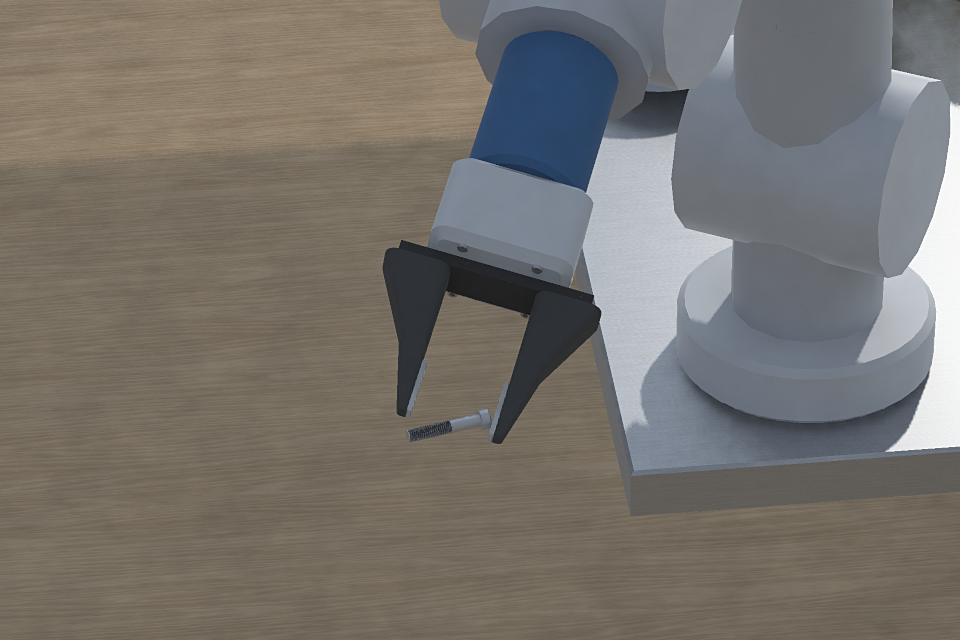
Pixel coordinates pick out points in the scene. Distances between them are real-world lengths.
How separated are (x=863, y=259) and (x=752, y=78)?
0.112 metres

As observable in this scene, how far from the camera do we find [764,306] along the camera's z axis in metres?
2.032

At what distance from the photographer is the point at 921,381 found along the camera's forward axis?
2.055 metres

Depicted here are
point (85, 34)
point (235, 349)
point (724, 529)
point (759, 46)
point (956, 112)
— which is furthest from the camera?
point (85, 34)

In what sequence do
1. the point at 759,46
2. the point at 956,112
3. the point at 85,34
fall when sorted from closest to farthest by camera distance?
1. the point at 759,46
2. the point at 956,112
3. the point at 85,34

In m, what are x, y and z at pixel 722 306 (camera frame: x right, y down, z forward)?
(0.131, -0.007, 2.063)

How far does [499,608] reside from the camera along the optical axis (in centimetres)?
304.7

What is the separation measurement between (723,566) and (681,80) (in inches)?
53.27

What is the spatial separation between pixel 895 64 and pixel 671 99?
144 millimetres

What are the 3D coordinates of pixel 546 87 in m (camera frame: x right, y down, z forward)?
(0.030, -0.105, 1.716)

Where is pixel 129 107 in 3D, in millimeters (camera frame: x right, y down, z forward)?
(-340, -206, 3701)

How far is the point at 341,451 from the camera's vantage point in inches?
127.03

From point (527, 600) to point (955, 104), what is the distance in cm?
86.9

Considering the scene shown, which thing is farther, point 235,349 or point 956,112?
point 235,349

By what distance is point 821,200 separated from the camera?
1.963m

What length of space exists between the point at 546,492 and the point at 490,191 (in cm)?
150.4

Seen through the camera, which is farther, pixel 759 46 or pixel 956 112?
pixel 956 112

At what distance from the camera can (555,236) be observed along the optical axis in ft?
5.499

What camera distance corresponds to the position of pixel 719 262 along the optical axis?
2.099m

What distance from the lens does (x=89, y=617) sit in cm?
304.6

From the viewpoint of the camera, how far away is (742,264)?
2034 mm

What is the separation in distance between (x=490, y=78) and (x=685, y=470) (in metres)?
0.311

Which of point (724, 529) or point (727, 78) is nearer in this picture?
point (727, 78)
